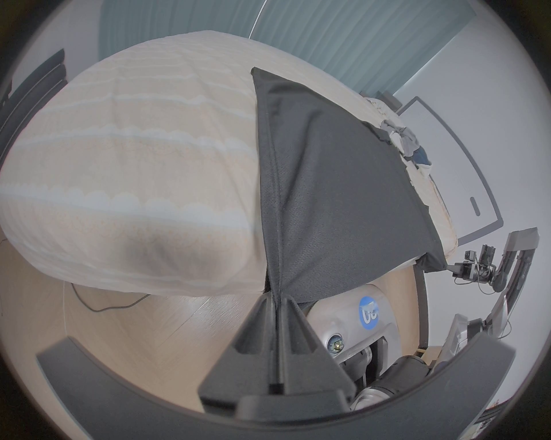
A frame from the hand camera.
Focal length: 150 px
For the log: distance between point [359, 109] and point [208, 192] in centimetres? Round it. Say it as you would aloud.
eighty-one centimetres
Compute the norm of the vector from point [368, 290] to point [150, 142]. I need it in centimetres. Round it. Say it as you would aloud.
fifty-seven centimetres
Estimate the real-world distance between point [184, 154] and point [316, 319]. I need it in centimetres. Round it. Say it as you would aloud.
thirty-eight centimetres
which is nearer, point [359, 109] or point [208, 192]
point [208, 192]
